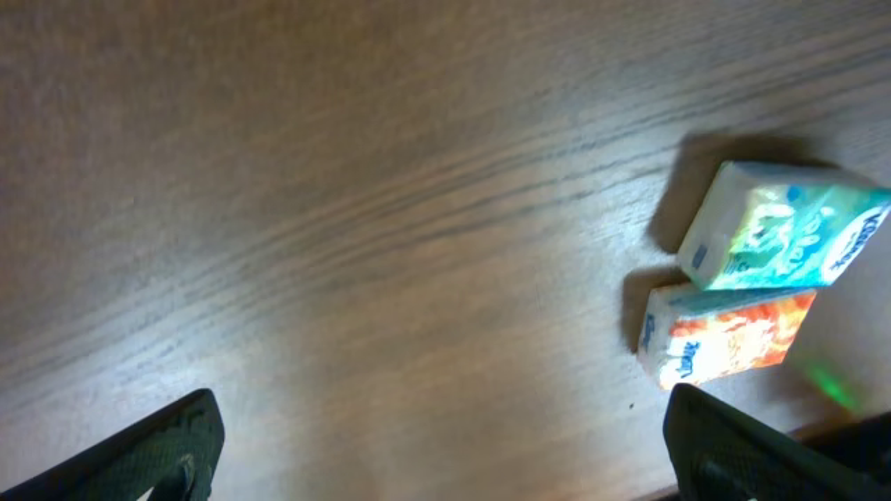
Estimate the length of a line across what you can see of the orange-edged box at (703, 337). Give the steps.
Actual size ≈ 7.6 cm
Edge pixels: (641, 335), (793, 341)
Size in pixels = √((793 - 641)² + (341 - 335)²) = 152 px
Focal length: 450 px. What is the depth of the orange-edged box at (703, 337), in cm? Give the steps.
Distance = focal length · actual size / size in pixels = 450 · 7.6 / 152 = 22.5 cm
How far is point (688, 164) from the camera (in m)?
0.189
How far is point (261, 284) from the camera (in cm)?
18.1
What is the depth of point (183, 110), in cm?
14.0
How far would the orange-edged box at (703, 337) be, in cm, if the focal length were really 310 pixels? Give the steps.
Distance = focal length · actual size / size in pixels = 310 · 7.6 / 152 = 15.5 cm
